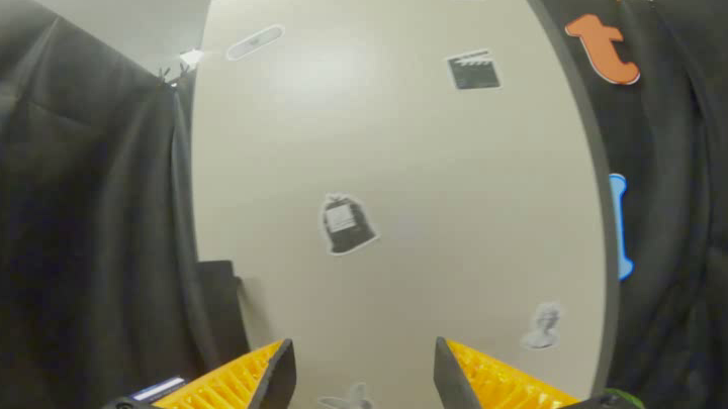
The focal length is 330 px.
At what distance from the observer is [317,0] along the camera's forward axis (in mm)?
296

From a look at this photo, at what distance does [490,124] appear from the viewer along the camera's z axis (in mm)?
260

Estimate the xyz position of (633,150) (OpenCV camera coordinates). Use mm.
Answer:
(705, -168, 648)

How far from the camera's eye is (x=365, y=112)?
0.274 meters

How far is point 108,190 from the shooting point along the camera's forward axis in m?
0.696

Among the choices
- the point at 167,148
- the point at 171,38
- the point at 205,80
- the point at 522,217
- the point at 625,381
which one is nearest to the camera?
the point at 522,217

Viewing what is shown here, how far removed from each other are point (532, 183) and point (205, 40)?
0.380m

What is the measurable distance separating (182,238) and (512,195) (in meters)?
0.966

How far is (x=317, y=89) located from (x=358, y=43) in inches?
2.64

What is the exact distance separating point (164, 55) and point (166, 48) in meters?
0.046

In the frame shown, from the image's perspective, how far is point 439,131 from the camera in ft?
0.869

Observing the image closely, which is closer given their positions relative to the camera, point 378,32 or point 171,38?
point 378,32

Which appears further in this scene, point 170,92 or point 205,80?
point 170,92

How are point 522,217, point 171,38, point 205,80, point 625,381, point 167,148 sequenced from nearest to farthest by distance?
point 522,217
point 205,80
point 625,381
point 167,148
point 171,38

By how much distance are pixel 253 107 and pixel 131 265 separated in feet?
2.357

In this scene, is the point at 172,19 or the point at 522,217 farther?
the point at 172,19

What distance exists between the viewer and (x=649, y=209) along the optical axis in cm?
62.5

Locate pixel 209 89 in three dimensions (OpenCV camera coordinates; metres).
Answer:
(-0.159, -0.136, 0.296)

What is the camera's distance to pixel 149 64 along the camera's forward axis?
1.102 m

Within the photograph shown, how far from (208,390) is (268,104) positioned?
0.884ft

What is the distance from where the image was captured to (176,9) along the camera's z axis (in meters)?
1.202

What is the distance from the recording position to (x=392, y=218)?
263 millimetres

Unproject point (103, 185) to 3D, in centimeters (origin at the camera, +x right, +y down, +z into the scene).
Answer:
(-69.3, -6.4, 68.0)
